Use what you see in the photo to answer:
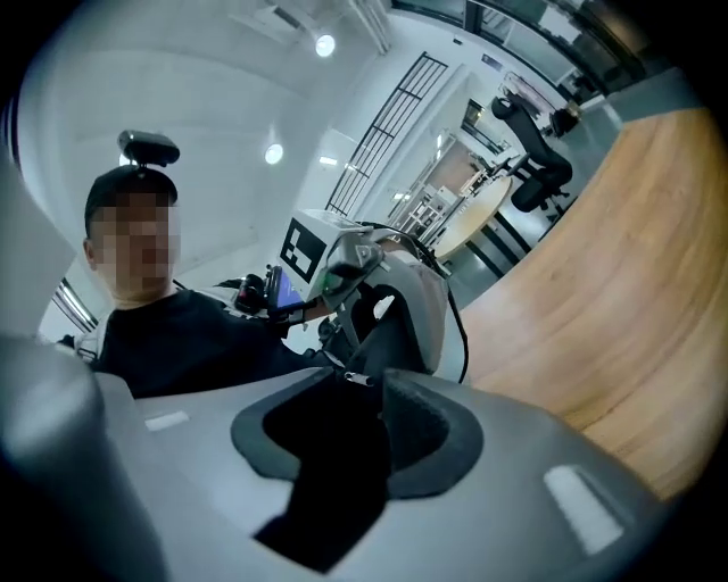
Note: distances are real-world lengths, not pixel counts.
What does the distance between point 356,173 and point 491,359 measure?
4.807m

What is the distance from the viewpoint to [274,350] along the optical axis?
0.251 meters

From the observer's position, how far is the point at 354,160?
12.630 ft

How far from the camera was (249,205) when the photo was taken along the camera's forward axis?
3.710 metres

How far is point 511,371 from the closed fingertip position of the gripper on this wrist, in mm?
388

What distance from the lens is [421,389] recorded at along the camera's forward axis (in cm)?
7.3

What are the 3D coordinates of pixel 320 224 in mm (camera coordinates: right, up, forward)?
(-37, 55, 151)

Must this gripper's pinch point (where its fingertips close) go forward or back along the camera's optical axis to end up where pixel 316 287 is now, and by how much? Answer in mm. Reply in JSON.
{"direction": "forward", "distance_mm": 68}

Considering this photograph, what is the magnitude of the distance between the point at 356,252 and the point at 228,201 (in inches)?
187.34

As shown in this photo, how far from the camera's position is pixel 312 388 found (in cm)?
8.4

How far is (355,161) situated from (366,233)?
189.74 inches

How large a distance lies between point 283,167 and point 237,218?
1762mm

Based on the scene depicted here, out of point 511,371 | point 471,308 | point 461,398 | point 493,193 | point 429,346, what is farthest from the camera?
point 493,193

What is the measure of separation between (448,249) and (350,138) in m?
4.142

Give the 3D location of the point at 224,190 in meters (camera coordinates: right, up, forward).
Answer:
(-3.032, 2.106, 2.951)

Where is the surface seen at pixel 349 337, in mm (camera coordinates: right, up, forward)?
(-12, -59, 188)

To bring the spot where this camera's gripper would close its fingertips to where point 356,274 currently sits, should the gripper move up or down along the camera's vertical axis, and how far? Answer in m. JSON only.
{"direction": "up", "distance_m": 0.062}

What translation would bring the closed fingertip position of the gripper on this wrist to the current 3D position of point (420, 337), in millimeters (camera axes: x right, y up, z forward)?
(54, 11, 23)

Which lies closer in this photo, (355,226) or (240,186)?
(355,226)

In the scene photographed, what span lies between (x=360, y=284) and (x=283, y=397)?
0.120 m

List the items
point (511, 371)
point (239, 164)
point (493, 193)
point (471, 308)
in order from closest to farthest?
1. point (511, 371)
2. point (471, 308)
3. point (493, 193)
4. point (239, 164)

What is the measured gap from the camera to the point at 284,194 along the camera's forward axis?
13.892ft

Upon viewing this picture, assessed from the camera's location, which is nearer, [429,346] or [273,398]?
[273,398]

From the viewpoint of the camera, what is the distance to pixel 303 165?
391.1 cm

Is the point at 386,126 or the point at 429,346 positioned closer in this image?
the point at 429,346

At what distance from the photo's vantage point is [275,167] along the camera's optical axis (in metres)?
3.469

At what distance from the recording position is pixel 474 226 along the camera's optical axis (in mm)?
1111
